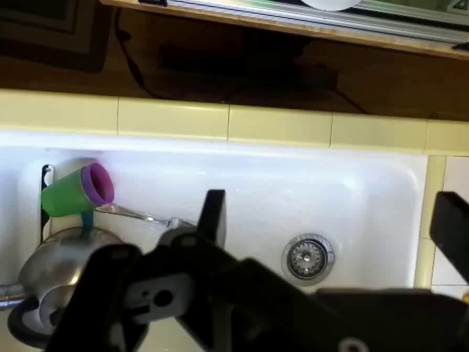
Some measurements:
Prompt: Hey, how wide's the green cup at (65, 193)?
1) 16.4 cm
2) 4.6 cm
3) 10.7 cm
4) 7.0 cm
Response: 4

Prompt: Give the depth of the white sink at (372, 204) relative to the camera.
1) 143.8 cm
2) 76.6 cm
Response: 2

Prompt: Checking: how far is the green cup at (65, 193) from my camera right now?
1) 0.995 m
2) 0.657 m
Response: 2

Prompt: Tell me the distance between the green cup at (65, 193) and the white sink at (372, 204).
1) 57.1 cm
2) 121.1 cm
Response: 1

